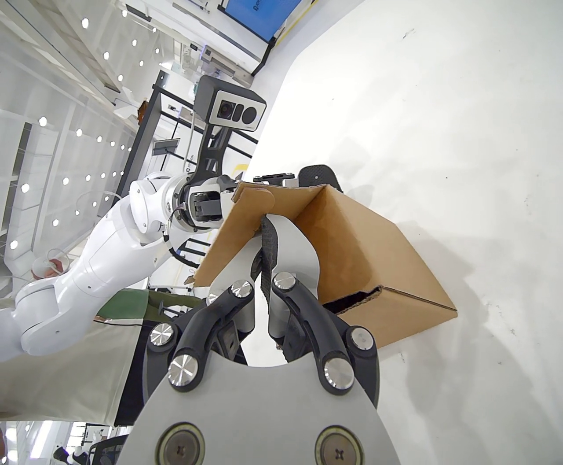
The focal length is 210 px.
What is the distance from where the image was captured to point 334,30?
378mm

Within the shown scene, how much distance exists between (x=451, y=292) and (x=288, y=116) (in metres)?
0.433

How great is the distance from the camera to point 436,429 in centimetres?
10.8

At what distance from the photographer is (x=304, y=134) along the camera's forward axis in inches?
14.18

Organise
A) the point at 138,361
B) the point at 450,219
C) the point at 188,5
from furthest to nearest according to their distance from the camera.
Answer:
the point at 188,5, the point at 138,361, the point at 450,219

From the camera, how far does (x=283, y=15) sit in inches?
104.68

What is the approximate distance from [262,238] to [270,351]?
20.7 centimetres

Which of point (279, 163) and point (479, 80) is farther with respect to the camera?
point (279, 163)

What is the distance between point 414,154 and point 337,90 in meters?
0.202

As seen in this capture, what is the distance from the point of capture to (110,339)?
62.6 cm

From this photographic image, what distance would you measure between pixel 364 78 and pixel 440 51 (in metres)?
0.098

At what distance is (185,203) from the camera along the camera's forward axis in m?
0.228

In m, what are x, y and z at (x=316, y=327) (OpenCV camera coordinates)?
(0.015, 0.033, 0.070)

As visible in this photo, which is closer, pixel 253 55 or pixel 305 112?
pixel 305 112

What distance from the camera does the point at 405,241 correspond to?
153 millimetres

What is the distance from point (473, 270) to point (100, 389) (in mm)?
847

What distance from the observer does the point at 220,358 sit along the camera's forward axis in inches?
2.48

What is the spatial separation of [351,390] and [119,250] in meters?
0.310

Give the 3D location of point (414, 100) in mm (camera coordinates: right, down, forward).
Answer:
(138, -123, 189)

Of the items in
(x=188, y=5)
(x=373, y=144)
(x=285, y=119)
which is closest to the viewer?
(x=373, y=144)

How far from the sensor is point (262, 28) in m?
2.886

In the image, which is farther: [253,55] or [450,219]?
[253,55]

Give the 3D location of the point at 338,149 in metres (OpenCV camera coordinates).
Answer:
(0.087, -0.101, 0.268)
